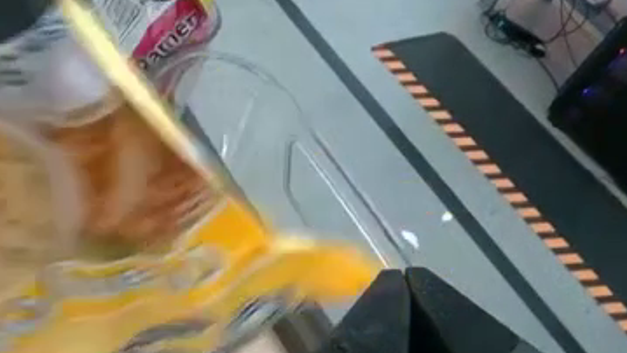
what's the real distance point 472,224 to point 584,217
~19.2 inches
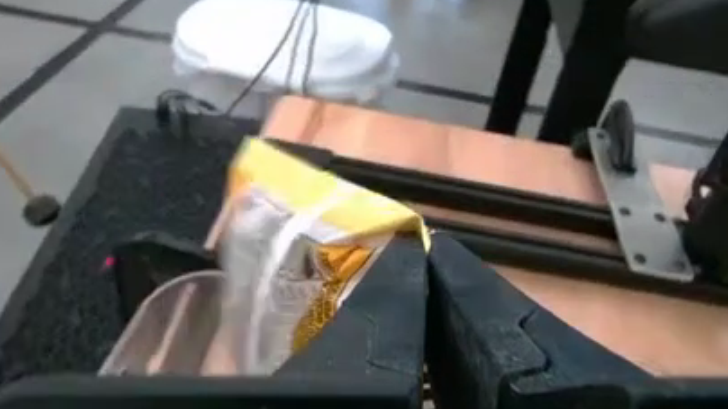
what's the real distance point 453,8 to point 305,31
~78.6 inches
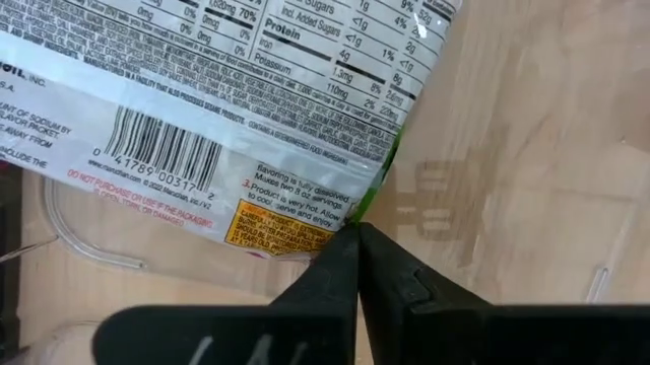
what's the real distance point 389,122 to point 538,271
~3.9 inches
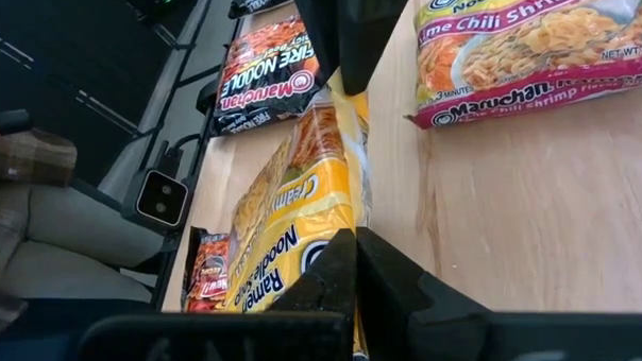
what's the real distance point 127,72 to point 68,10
~15.5 inches
